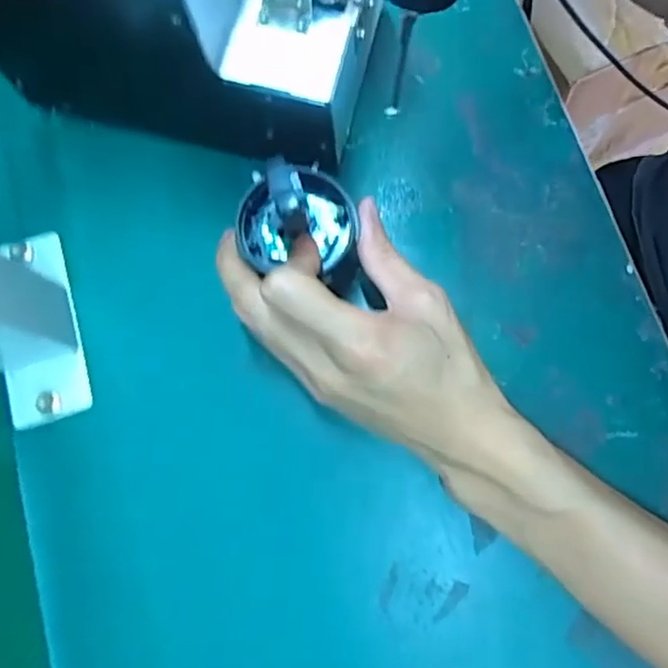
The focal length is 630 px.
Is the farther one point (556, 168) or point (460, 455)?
point (556, 168)

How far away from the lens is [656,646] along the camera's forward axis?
0.280 meters

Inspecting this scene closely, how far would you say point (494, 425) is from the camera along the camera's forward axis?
0.937 feet

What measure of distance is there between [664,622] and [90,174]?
1.225 ft

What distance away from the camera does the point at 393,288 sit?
0.299m

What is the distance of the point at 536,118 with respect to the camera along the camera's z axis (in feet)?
1.200

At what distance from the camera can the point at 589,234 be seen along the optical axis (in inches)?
13.76

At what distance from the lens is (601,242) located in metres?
0.348

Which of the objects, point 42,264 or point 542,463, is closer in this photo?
point 542,463

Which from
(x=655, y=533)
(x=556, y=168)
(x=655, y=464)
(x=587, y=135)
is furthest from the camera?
(x=587, y=135)

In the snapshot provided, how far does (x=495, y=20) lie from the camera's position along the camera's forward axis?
1.232 ft

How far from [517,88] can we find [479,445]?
22.6 centimetres

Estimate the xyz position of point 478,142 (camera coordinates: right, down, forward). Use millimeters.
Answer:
(89, -116, 365)

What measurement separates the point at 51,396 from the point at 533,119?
310 millimetres

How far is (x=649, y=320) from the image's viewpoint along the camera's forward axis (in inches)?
13.40

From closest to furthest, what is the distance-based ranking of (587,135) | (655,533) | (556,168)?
(655,533)
(556,168)
(587,135)

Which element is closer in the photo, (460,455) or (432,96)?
(460,455)

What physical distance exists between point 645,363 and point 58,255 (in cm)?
33.1

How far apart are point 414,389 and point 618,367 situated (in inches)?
5.33

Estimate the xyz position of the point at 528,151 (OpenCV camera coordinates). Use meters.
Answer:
(0.120, -0.111, 0.362)

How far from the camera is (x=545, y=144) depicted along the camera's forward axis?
0.362 meters

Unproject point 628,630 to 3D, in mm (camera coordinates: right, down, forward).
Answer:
(136, 134, 285)

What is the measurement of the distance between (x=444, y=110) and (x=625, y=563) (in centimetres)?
26.2
